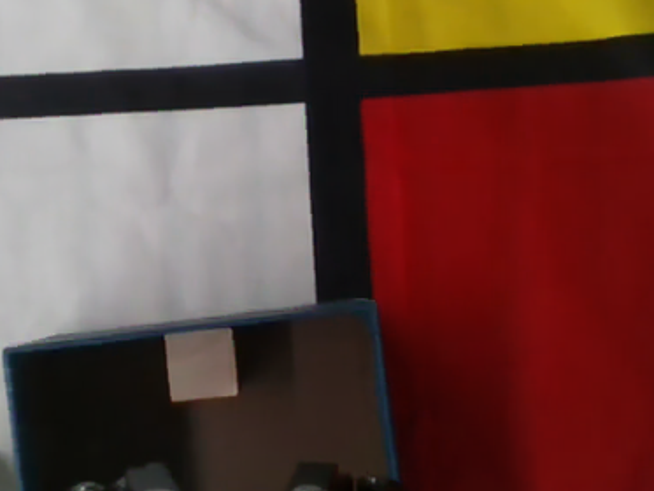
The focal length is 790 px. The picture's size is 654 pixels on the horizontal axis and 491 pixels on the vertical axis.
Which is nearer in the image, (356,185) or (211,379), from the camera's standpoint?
(211,379)

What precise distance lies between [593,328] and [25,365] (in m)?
0.263

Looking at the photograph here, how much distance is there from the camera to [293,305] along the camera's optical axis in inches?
14.96

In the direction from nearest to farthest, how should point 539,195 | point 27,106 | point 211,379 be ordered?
point 211,379
point 27,106
point 539,195

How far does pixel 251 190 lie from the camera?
1.248 feet

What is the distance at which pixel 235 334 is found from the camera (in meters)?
0.374

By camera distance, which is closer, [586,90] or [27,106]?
[27,106]

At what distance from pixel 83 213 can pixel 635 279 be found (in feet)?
0.877

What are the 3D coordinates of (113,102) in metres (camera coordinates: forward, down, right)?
(0.374, -0.069, -0.103)

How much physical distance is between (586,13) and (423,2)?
7.9cm

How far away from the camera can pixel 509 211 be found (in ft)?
1.293

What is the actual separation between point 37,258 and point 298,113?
144 mm

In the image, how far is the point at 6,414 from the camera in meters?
0.362

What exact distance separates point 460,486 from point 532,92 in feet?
0.633

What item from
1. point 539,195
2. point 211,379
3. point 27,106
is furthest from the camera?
point 539,195

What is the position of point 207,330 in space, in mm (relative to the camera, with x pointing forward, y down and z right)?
(344, 37, -52)

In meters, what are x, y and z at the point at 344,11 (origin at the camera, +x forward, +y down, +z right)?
(0.390, -0.114, 0.008)

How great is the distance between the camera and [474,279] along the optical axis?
39.0 centimetres

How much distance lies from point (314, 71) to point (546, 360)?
17.8 cm

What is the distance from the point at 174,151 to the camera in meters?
0.377

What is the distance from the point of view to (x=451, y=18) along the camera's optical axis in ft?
1.298

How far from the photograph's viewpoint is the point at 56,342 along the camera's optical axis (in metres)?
0.304

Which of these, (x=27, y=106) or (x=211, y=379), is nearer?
(x=211, y=379)
